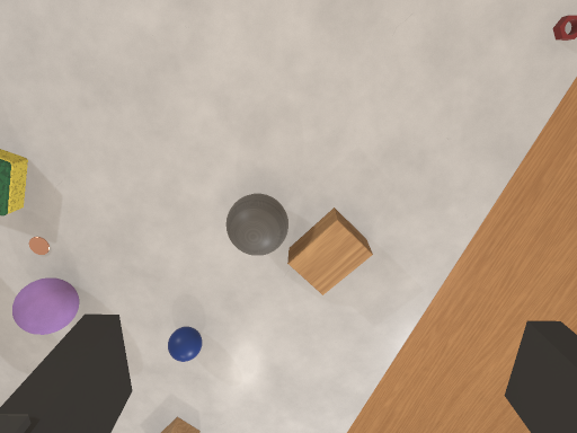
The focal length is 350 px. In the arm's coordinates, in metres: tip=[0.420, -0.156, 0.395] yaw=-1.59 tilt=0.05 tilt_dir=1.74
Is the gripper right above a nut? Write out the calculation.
Nut: at (561, 26)
Where the gripper would land: (307, 150)
Error right in the image ≈ 0.227 m
Error up in the image ≈ 0.121 m
Image right, in the arm's axes = (cos(yaw), sin(yaw)) = (cos(-1.59), sin(-1.59)) = (-0.019, -1.000)
Image up, in the arm's axes = (-sin(yaw), cos(yaw)) = (1.000, -0.019)
Move = error right × image right + error up × image up = 0.227 × (-0.019, -1.000) + 0.121 × (1.000, -0.019) = (0.117, -0.229) m
Target = tip + move = (0.420, -0.156) + (0.117, -0.229) = (0.537, -0.385) m
Distance to move = √(0.117² + (-0.229)²) = 0.257 m
Lined up (within 0.02 m)? 0.257 ≥ 0.02, so no
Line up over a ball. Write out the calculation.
Ball: at (257, 224)
Where the gripper would land: (307, 150)
Error right in the image ≈ -0.048 m
Error up in the image ≈ -0.064 m
Image right, in the arm's axes = (cos(yaw), sin(yaw)) = (cos(-1.59), sin(-1.59)) = (-0.019, -1.000)
Image up, in the arm's axes = (-sin(yaw), cos(yaw)) = (1.000, -0.019)
Move = error right × image right + error up × image up = -0.048 × (-0.019, -1.000) + (-0.064) × (1.000, -0.019) = (-0.063, 0.049) m
Target = tip + move = (0.420, -0.156) + (-0.063, 0.049) = (0.357, -0.107) m
Distance to move = √((-0.063)² + 0.049²) = 0.080 m
Lined up before the move (within 0.02 m)? 0.080 ≥ 0.02, so no
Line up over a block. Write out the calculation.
Block: at (328, 252)
Where the gripper would land: (307, 150)
Error right in the image ≈ 0.026 m
Error up in the image ≈ -0.102 m
Image right, in the arm's axes = (cos(yaw), sin(yaw)) = (cos(-1.59), sin(-1.59)) = (-0.019, -1.000)
Image up, in the arm's axes = (-sin(yaw), cos(yaw)) = (1.000, -0.019)
Move = error right × image right + error up × image up = 0.026 × (-0.019, -1.000) + (-0.102) × (1.000, -0.019) = (-0.102, -0.024) m
Target = tip + move = (0.420, -0.156) + (-0.102, -0.024) = (0.318, -0.180) m
Distance to move = √((-0.102)² + (-0.024)²) = 0.105 m
Lined up before the move (within 0.02 m)? 0.105 ≥ 0.02, so no
